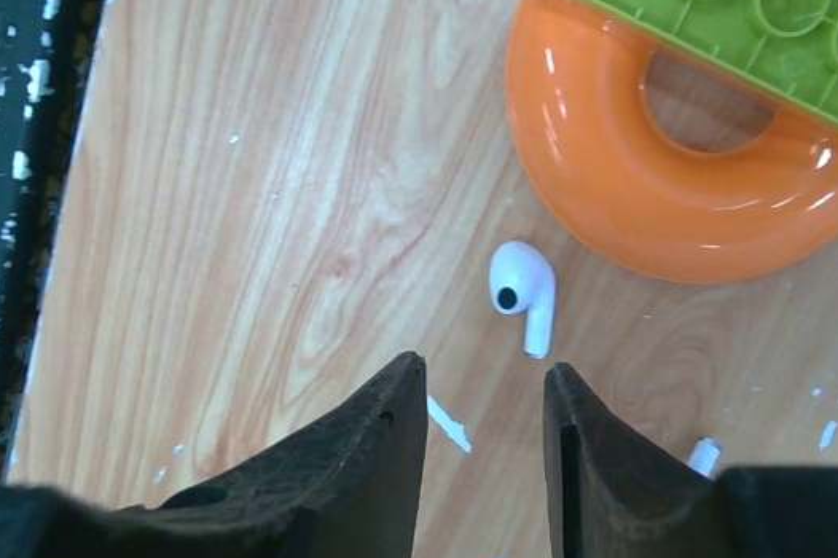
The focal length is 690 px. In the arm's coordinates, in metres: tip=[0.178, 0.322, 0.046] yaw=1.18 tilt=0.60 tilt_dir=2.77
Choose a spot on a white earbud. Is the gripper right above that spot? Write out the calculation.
White earbud: at (523, 290)
Going straight down, the gripper lands at: (489, 324)
Offset right in the picture ≈ 0.009 m
Offset up in the picture ≈ 0.010 m
Picture right, in the arm's axes = (cos(yaw), sin(yaw)) = (cos(1.18), sin(1.18)) = (0.381, 0.925)
Picture up, in the arm's axes = (-sin(yaw), cos(yaw)) = (-0.925, 0.381)
Move = offset right * picture right + offset up * picture up = 0.009 * (0.381, 0.925) + 0.010 * (-0.925, 0.381) = (-0.006, 0.012) m
Goal = tip + move = (0.178, 0.322) + (-0.006, 0.012) = (0.172, 0.334) m
Distance to move = sqrt((-0.006)^2 + 0.012^2) = 0.013 m
Lined up (within 0.02 m)? 0.013 < 0.02, so yes
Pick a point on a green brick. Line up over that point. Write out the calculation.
Green brick: at (797, 31)
Going straight down, the gripper lands at: (489, 324)
Offset right in the picture ≈ 0.060 m
Offset up in the picture ≈ 0.069 m
Picture right, in the arm's axes = (cos(yaw), sin(yaw)) = (cos(1.18), sin(1.18)) = (0.381, 0.925)
Picture up, in the arm's axes = (-sin(yaw), cos(yaw)) = (-0.925, 0.381)
Move = offset right * picture right + offset up * picture up = 0.060 * (0.381, 0.925) + 0.069 * (-0.925, 0.381) = (-0.041, 0.082) m
Goal = tip + move = (0.178, 0.322) + (-0.041, 0.082) = (0.137, 0.404) m
Distance to move = sqrt((-0.041)^2 + 0.082^2) = 0.092 m
Already lined up (within 0.02 m)? 0.092 >= 0.02, so no
